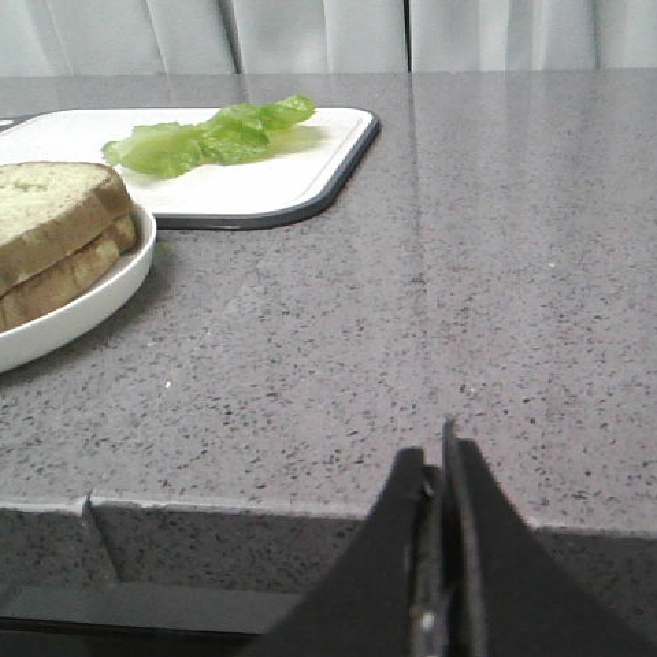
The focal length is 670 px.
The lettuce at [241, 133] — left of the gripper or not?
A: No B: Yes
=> B: Yes
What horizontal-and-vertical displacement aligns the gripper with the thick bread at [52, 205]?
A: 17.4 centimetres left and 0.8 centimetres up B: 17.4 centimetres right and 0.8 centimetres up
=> A: 17.4 centimetres left and 0.8 centimetres up
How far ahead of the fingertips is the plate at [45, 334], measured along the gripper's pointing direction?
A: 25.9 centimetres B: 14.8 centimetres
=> B: 14.8 centimetres
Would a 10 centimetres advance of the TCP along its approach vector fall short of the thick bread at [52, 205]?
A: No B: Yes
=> B: Yes
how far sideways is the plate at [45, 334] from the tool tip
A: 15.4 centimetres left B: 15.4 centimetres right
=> A: 15.4 centimetres left
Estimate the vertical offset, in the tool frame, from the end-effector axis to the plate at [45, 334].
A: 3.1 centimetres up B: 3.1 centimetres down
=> B: 3.1 centimetres down
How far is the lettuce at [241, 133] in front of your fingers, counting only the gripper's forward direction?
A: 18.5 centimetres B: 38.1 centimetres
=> B: 38.1 centimetres
